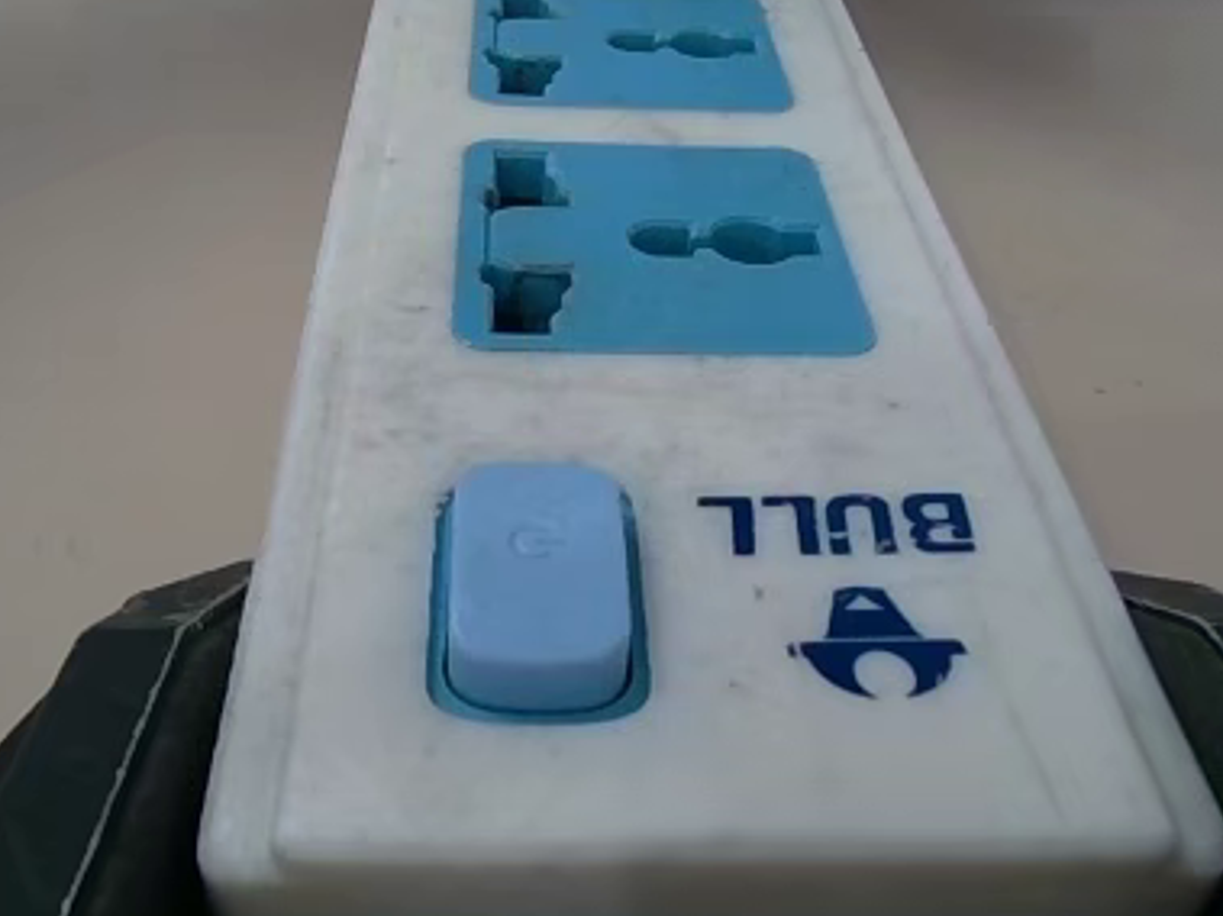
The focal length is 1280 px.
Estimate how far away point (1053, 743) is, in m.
0.066
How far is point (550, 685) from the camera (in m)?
0.066
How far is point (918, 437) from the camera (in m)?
0.083
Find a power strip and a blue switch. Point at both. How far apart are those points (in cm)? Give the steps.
Power strip: at (698, 730), depth: about 6.7 cm
Blue switch: at (543, 585), depth: about 6.9 cm
Difference in the image plane: about 1.1 cm
Depth difference = 6.9 - 6.7 = 0.2 cm
Straight-line distance = sqrt(difference in the image plane^2 + depth difference^2) = sqrt(1.1^2 + 0.2^2) = 1.1 cm
